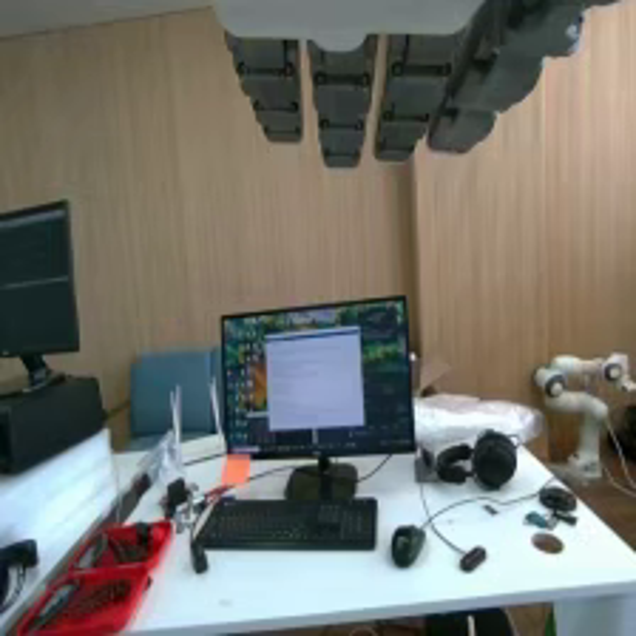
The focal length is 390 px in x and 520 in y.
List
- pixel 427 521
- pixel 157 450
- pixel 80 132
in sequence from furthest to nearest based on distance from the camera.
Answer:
pixel 80 132, pixel 157 450, pixel 427 521

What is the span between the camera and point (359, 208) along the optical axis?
2.722 metres

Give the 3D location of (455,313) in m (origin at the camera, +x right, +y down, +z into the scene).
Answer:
(0.884, -0.015, 2.576)

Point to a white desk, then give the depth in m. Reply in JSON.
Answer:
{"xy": [271, 597], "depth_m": 0.787}

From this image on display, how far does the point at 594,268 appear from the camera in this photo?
265.5cm

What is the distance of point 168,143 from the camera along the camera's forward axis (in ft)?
8.980

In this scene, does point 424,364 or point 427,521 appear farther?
point 424,364

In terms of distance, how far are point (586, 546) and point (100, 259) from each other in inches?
118.64

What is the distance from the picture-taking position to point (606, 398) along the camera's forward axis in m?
2.731

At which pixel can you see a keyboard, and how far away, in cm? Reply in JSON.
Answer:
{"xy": [288, 523], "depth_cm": 97.2}

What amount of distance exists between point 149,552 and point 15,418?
48.0 centimetres

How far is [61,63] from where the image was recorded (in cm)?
273.0

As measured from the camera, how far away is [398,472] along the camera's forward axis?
1165mm

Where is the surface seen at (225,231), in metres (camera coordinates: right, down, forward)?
(-0.683, -0.456, 2.759)

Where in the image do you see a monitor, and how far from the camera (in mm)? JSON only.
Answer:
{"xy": [316, 376], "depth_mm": 1119}

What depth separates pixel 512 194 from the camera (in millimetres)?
2535

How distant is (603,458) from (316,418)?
103.79 inches

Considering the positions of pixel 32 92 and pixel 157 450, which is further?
pixel 32 92

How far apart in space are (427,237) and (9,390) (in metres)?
2.207

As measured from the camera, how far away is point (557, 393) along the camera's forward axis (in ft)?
7.950
